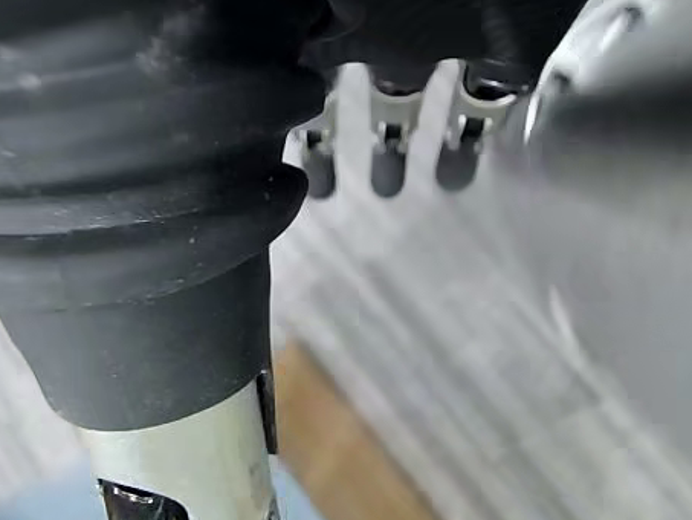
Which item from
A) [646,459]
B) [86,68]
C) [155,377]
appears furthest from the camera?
[646,459]

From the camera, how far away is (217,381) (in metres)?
0.08

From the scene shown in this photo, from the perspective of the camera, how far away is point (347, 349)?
2.233ft

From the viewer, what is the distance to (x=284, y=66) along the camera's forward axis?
66 mm

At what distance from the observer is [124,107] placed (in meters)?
0.05

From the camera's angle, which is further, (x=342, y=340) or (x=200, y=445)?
(x=342, y=340)

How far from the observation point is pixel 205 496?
3.25 inches

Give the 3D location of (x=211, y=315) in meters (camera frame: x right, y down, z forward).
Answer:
(-0.021, 0.009, 0.072)

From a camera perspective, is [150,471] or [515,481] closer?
[150,471]

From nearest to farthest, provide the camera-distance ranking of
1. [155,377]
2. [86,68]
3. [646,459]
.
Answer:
[86,68], [155,377], [646,459]

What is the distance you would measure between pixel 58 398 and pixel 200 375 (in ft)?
0.07

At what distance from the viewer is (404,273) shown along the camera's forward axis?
62.6 cm

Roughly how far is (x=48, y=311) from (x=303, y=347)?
655 millimetres

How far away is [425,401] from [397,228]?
0.25 m

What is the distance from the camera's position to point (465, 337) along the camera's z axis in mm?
621

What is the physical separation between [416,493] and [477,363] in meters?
0.23

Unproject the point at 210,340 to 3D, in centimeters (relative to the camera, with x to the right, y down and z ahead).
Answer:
(-2.2, 1.3, 7.4)

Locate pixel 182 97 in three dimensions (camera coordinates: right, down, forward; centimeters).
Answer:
(-2.0, -2.0, 5.6)

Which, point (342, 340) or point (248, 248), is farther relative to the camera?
point (342, 340)

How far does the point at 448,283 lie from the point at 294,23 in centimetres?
56.7

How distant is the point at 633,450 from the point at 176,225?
68.8 centimetres

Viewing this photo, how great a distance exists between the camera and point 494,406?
2.070 ft

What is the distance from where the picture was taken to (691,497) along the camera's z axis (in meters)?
0.58
